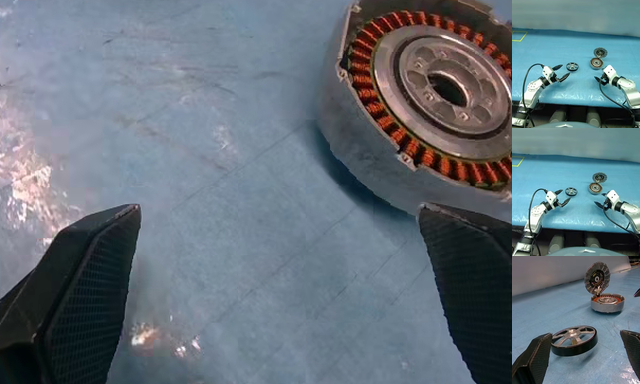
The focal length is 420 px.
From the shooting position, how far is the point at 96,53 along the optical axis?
15.5cm

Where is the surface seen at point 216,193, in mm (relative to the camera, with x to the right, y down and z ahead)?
(-14, 1, 146)

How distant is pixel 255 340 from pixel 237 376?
0.011 metres

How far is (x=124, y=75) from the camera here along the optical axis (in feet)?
0.509

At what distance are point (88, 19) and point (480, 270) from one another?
0.159m

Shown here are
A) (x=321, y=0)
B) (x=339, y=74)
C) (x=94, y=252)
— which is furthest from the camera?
(x=321, y=0)

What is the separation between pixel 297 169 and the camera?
0.160 m

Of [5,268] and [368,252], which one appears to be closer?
[5,268]

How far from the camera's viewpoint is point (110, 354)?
83 mm

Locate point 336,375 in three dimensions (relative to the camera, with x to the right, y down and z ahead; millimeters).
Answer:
(24, 56, 132)

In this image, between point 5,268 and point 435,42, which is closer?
point 5,268

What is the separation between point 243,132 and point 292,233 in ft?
0.140

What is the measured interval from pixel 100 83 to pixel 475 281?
0.439 ft

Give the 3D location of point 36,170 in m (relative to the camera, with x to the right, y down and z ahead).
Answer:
(-0.071, -0.007, 0.131)

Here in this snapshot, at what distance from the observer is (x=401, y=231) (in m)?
0.161

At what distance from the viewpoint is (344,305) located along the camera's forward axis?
0.142m

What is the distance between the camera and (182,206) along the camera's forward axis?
0.140 meters

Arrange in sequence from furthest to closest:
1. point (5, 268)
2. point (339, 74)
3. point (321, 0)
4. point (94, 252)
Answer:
point (321, 0)
point (339, 74)
point (5, 268)
point (94, 252)

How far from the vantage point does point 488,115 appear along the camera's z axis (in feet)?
0.526

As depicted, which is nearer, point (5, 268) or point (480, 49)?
point (5, 268)

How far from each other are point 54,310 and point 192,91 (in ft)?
0.376

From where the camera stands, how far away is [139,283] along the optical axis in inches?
4.96

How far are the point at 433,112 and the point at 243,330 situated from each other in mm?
100
